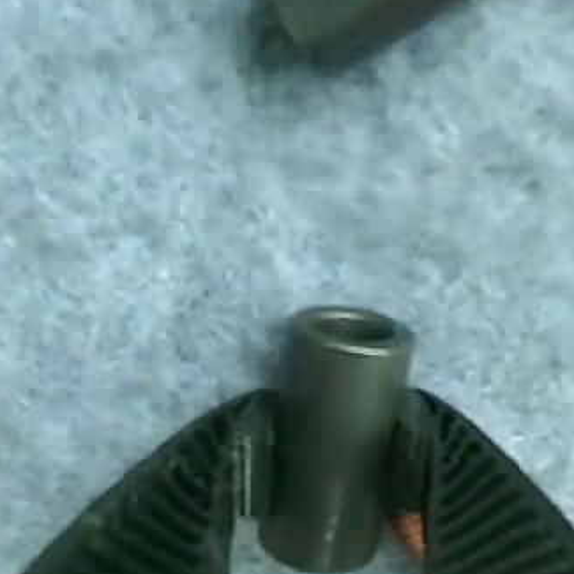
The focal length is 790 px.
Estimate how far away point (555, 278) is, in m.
0.11
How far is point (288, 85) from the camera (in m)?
0.11
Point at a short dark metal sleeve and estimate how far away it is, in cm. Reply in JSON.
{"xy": [336, 407], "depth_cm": 10.5}
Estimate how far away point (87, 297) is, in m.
0.12
